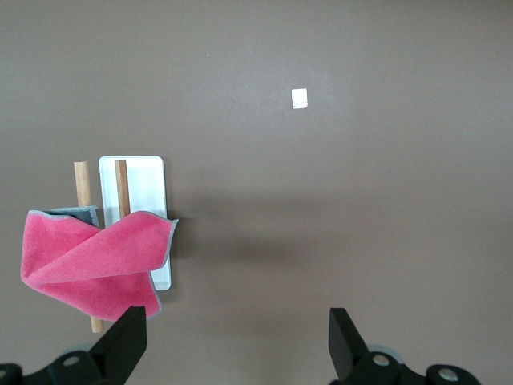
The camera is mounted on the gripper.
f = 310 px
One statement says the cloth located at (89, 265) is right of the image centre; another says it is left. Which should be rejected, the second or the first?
the first
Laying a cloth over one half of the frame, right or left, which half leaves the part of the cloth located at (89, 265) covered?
left
